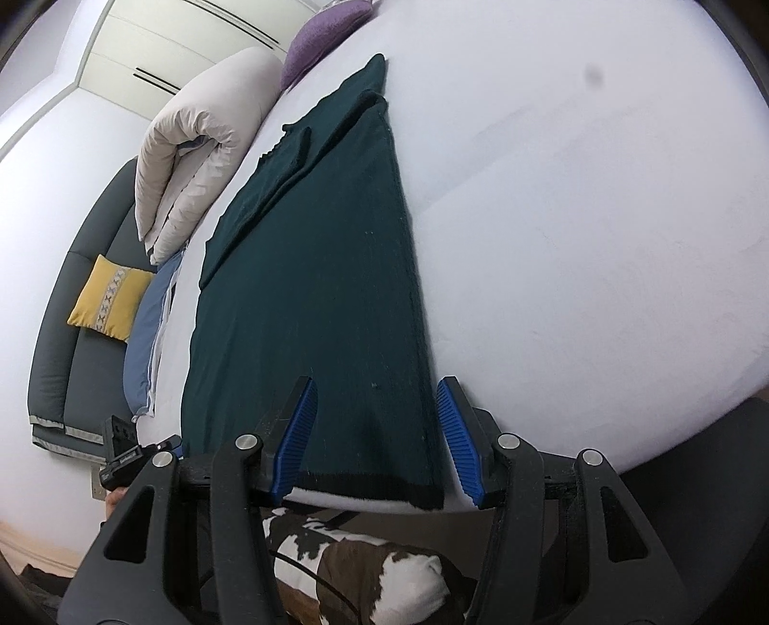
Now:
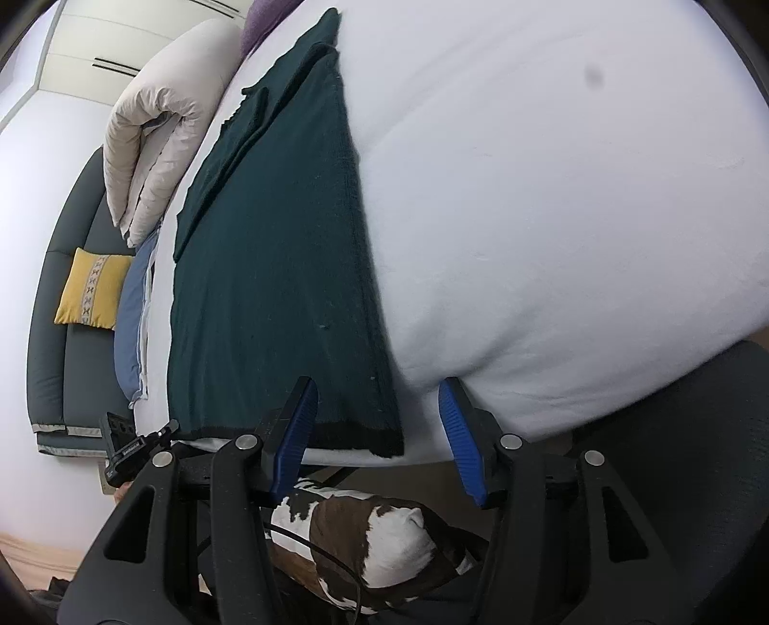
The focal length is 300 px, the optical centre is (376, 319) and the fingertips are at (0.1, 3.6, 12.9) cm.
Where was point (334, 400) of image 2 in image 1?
[378, 456]
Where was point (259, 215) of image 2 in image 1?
[302, 256]
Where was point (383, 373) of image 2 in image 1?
[431, 434]
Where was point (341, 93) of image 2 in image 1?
[392, 147]
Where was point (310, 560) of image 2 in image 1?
[313, 598]
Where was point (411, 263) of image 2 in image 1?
[468, 335]
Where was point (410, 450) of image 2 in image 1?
[447, 503]
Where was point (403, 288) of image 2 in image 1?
[460, 358]
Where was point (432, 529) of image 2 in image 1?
[448, 576]
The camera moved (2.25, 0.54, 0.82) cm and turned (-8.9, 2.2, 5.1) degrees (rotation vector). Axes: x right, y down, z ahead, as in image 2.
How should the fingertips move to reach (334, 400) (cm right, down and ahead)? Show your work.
Match in image 1: (378, 456)
Lens distortion: small
With the camera's turn undone = (378, 456) rotated by (8.9, -2.2, -5.1) degrees = (376, 403)
Shift in x = 376 - 334 = 42 px
Pixels from centre = 376 - 376 = 0 px
Depth = (focal length × move right - pixels from centre × move ahead) / shift = (300 × 2.25 - 0 × 0.82) / 42 = (675 - 0) / 42 = 675 / 42 = 16.1 cm
Right of the camera ≈ -2.3 cm
Down from the camera ≈ 4.5 cm
From the fingertips = (right, down, depth) - fingertips = (-2.3, 4.5, 16.1) - (0.1, 3.6, 12.9) = (-2.4, 0.9, 3.2) cm
Between the fingers? no
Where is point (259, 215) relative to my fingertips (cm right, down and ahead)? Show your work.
Match in image 1: (302, 256)
Lens distortion: too large to triangulate
Estimated depth ≈ 27.4 cm
Right of the camera ≈ -11.8 cm
Down from the camera ≈ -10.5 cm
From the fingertips = (right, down, depth) - fingertips = (-11.8, -10.5, 27.4) - (0.1, 3.6, 12.9) = (-11.9, -14.1, 14.5) cm
Between the fingers? no
